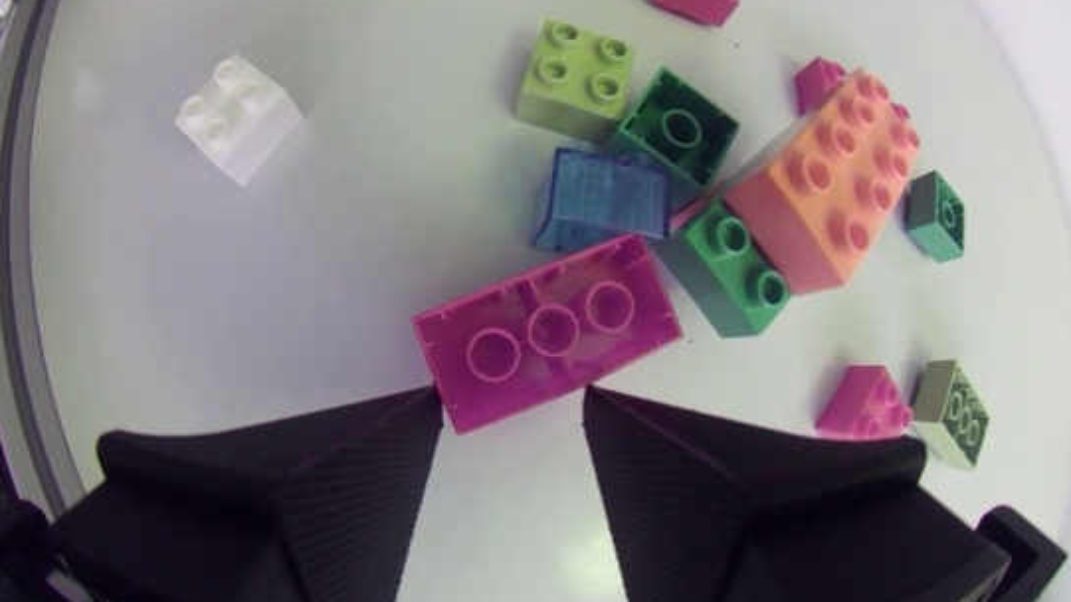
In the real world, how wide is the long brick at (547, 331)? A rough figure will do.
30 mm

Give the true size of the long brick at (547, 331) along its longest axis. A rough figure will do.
60 mm

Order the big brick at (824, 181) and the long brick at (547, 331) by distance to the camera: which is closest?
the big brick

